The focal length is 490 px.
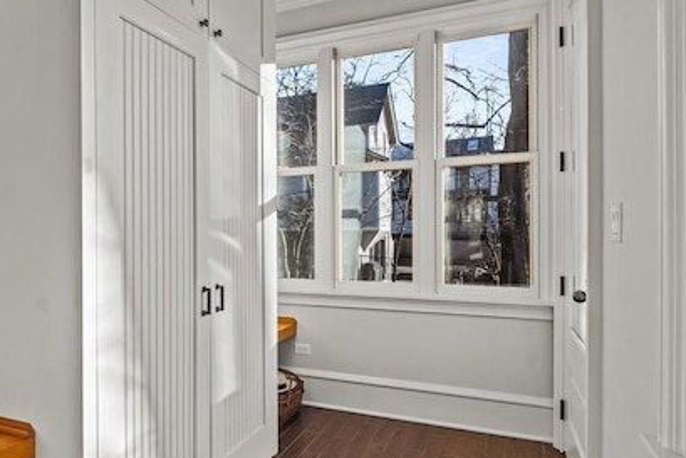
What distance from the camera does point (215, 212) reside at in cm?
217

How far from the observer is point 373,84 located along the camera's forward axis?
11.6 ft

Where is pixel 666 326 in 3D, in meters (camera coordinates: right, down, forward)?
(0.71, 0.22, 1.16)

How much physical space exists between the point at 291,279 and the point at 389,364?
0.94 meters

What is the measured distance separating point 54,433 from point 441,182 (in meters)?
2.60

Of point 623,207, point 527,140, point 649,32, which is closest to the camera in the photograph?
point 649,32

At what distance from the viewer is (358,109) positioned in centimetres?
358

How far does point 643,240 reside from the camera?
1.40 metres

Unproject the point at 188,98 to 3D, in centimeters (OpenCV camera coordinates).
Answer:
(-63, -53, 197)

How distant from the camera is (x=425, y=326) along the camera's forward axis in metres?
3.31

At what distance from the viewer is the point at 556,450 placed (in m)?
2.93

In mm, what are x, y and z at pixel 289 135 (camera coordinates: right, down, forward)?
(-420, -708, 3730)

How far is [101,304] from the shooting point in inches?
59.5

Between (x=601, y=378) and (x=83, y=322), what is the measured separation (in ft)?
5.94

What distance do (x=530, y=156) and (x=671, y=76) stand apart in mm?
2018

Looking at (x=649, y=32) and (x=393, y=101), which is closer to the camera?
(x=649, y=32)

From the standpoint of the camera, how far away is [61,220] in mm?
1487

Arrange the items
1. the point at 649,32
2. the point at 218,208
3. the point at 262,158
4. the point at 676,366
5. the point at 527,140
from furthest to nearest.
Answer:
1. the point at 527,140
2. the point at 262,158
3. the point at 218,208
4. the point at 649,32
5. the point at 676,366

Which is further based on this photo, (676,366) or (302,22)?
(302,22)

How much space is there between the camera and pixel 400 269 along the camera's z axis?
3452mm

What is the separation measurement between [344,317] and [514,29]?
7.11 feet

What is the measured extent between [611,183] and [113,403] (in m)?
1.83

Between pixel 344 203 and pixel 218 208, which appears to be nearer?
pixel 218 208
